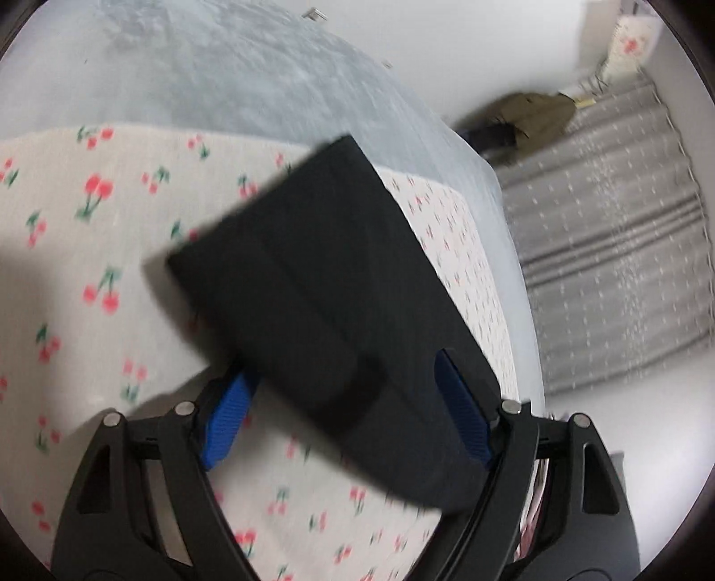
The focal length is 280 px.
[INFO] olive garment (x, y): column 532, row 112
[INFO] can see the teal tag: No
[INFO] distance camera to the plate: No plate in this image
